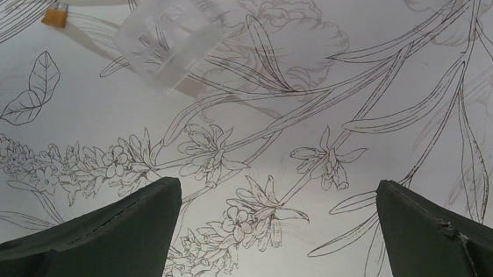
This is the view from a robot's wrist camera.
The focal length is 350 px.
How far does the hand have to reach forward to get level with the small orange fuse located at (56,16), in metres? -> 0.167
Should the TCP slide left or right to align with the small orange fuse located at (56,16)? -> left
